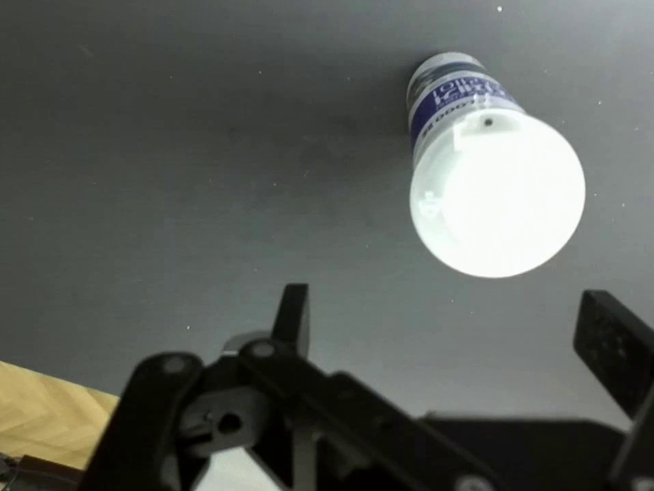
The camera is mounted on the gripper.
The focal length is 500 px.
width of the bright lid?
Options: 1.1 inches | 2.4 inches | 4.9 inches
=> 2.4 inches
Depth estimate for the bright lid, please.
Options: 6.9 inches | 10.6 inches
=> 6.9 inches
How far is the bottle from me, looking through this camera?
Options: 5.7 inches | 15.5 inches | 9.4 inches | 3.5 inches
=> 9.4 inches
